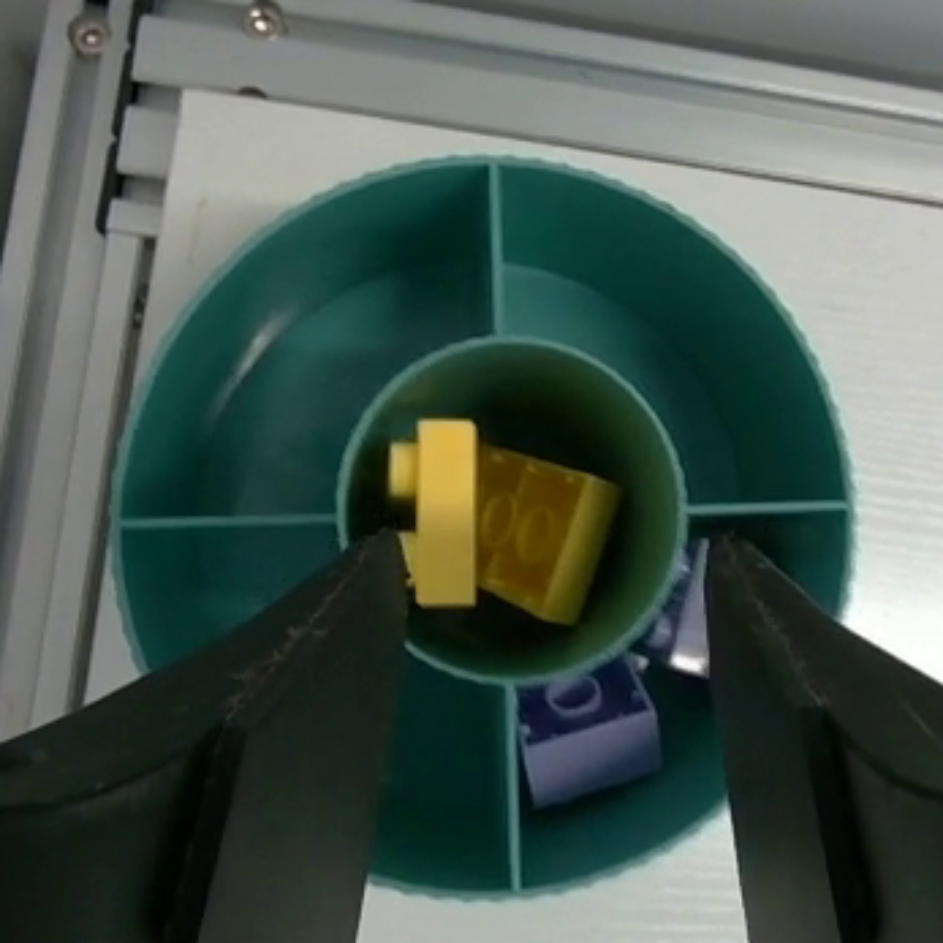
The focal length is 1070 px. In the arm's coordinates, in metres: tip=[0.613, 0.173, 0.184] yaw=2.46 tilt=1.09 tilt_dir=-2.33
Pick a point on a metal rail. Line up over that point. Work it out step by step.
Metal rail: pixel (101, 131)
Where the gripper would land: (508, 595)
Gap right in the picture ≈ -0.123 m
Gap up in the picture ≈ 0.150 m
Picture right, in the arm's axes = (cos(yaw), sin(yaw)) = (cos(2.46), sin(2.46)) = (-0.777, 0.630)
Picture up, in the arm's axes = (-sin(yaw), cos(yaw)) = (-0.630, -0.777)
Move = gap right * picture right + gap up * picture up = -0.123 * (-0.777, 0.630) + 0.150 * (-0.630, -0.777) = (0.001, -0.194) m
Goal = tip + move = (0.613, 0.173) + (0.001, -0.194) = (0.614, -0.021) m
Distance to move = sqrt(0.001^2 + (-0.194)^2) = 0.194 m
Lined up already (within 0.02 m)? 0.194 >= 0.02, so no
